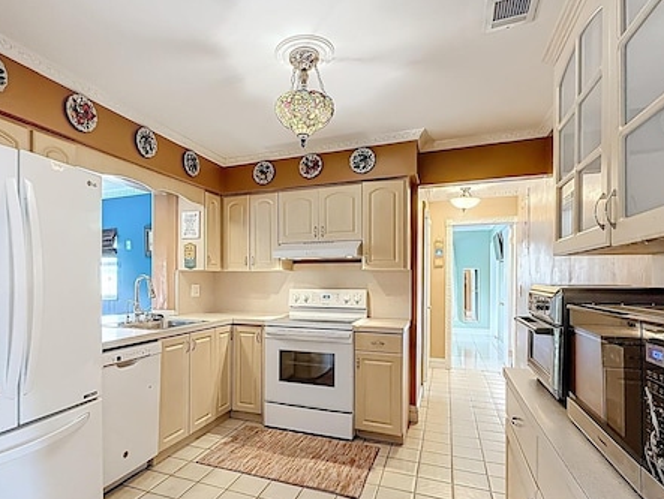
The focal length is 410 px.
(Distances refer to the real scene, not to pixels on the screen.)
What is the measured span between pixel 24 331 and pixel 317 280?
2.89 meters

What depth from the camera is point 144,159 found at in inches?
118

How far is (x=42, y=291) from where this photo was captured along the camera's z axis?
4.83 ft

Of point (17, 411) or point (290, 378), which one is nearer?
point (17, 411)

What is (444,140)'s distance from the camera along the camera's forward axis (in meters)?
3.78

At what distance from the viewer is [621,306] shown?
1.15 metres

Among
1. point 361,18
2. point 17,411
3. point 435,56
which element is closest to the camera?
point 17,411

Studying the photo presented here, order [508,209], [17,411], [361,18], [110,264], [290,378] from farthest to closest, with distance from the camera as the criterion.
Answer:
[508,209] → [110,264] → [290,378] → [361,18] → [17,411]

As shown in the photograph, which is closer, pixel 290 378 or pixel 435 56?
pixel 435 56

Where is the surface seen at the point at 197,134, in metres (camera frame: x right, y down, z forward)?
(-1.14, -0.95, 3.38)

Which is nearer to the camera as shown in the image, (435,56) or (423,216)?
(435,56)

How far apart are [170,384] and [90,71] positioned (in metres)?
2.05

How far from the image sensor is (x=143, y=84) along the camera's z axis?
8.17 ft

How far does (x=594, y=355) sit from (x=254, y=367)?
2.83m

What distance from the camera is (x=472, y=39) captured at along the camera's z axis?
2.26m

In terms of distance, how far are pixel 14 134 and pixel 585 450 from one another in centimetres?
272

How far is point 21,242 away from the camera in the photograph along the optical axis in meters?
1.41

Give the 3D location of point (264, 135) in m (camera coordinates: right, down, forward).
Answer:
(-0.59, -0.95, 3.50)

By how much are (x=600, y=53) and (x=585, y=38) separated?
20cm

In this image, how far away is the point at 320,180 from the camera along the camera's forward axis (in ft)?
12.5

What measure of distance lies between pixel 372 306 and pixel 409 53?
7.36ft

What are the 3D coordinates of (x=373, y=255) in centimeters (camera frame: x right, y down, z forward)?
(33, 6, 363)

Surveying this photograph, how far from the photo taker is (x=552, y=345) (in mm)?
1420
